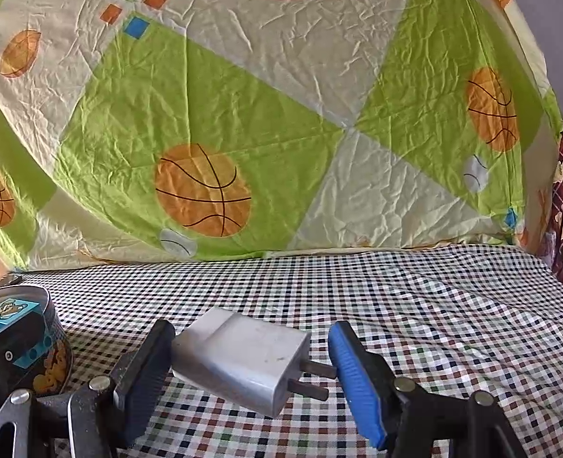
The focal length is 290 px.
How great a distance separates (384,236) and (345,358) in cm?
41.5

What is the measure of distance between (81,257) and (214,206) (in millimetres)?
314

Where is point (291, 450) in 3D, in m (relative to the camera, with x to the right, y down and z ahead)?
(0.011, 0.146, 0.154)

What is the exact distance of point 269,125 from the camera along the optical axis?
0.425 m

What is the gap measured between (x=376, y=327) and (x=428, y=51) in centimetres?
45.1

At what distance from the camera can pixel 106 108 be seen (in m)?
0.398

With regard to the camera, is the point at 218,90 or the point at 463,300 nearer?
the point at 463,300

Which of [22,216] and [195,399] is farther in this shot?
[22,216]

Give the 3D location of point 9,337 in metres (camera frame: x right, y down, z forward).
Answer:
(-0.135, 0.052, 0.090)

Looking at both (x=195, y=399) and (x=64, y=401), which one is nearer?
(x=64, y=401)

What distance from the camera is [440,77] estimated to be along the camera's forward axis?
0.403 m

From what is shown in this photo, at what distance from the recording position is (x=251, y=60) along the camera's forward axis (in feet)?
1.301

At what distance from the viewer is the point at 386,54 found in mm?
396

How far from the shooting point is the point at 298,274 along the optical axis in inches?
17.05

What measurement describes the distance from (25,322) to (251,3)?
50.1 cm

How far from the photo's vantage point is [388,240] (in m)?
0.482

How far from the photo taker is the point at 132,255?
502 mm
